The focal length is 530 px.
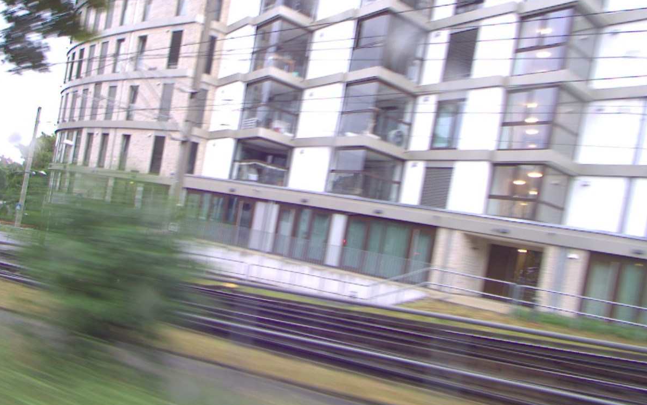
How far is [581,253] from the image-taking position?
65.8ft

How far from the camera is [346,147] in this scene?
24.7 meters

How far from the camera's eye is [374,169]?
89.2 feet

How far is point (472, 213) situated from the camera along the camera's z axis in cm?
2150

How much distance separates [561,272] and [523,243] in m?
2.28

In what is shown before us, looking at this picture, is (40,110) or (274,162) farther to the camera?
(40,110)

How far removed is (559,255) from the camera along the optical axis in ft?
66.8

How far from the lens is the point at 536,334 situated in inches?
595

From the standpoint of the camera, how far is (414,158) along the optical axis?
82.2 feet

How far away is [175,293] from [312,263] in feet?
63.1

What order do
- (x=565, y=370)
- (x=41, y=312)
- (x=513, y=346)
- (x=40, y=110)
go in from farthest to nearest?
(x=40, y=110)
(x=513, y=346)
(x=565, y=370)
(x=41, y=312)

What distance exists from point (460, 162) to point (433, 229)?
312cm

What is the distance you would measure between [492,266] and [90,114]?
26330 millimetres

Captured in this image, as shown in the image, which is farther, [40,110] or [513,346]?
[40,110]

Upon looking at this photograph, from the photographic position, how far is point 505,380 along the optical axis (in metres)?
8.09

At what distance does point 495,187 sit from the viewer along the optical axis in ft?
75.2

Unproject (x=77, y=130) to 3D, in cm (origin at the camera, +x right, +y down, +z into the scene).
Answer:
(-1682, -478, 3553)

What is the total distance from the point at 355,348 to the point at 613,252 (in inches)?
571

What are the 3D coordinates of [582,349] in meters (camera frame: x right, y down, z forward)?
(6.19, 3.43, 13.32)

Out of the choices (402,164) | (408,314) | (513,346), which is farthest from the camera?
(402,164)

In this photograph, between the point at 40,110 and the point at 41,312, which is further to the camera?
the point at 40,110

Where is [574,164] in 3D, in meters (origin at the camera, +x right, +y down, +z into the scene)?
(9.62, -1.34, 22.00)

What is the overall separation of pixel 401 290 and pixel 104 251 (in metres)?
17.9
